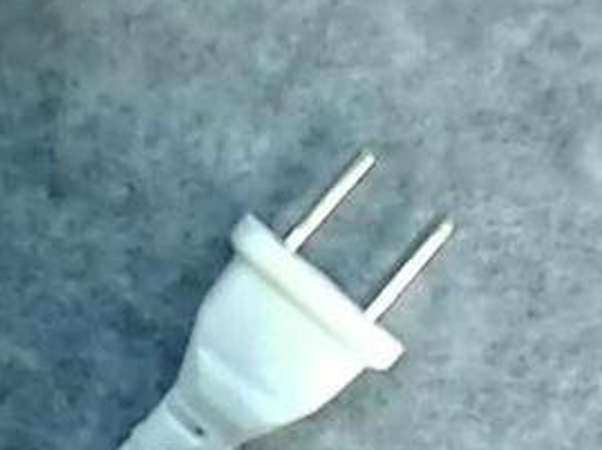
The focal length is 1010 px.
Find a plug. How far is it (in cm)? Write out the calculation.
Pixel: (283, 336)
Edge pixels: (202, 304), (346, 384)
Apparent size = sqrt((346 - 202)^2 + (384 - 304)^2) = 165 px
Real size: about 2.1 cm
Distance from the camera = focal length * real size / apparent size = 1010 * 2.1 / 165 = 12.9 cm
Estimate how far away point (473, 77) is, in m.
0.13
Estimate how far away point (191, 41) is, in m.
0.13
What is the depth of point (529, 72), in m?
0.13
